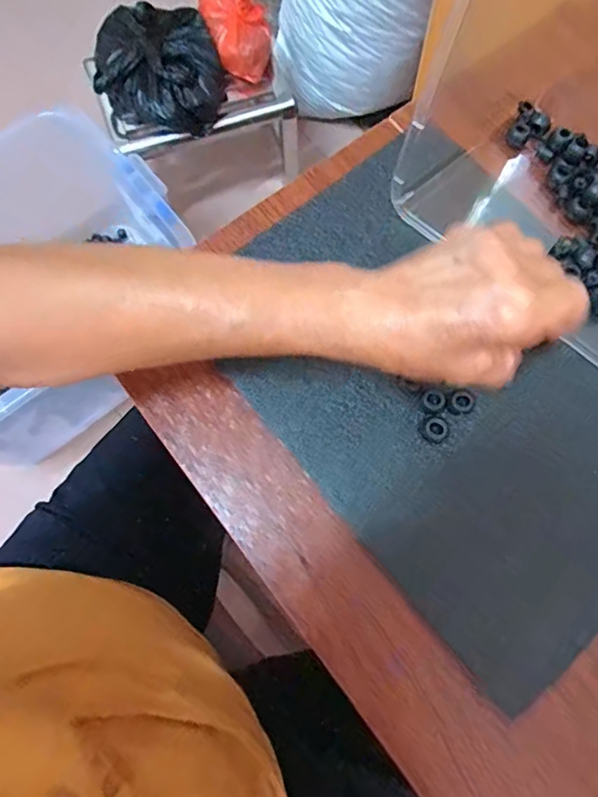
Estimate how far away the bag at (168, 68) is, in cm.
75.5
